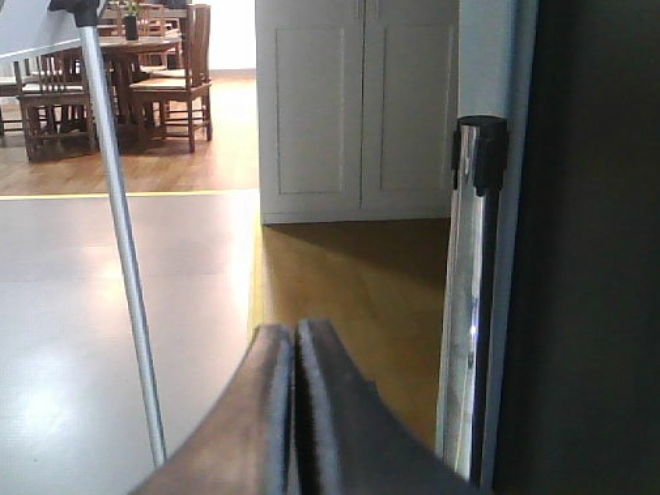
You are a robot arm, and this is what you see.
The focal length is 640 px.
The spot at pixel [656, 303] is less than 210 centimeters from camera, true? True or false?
True
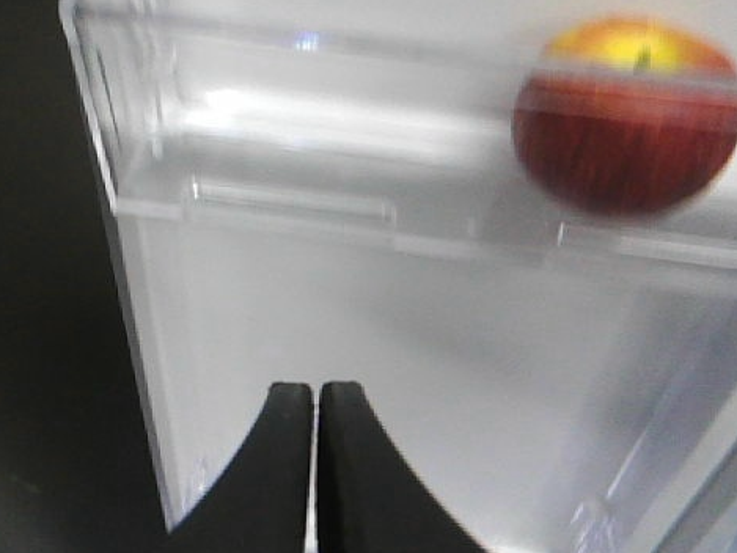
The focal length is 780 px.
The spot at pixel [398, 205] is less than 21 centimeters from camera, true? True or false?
False
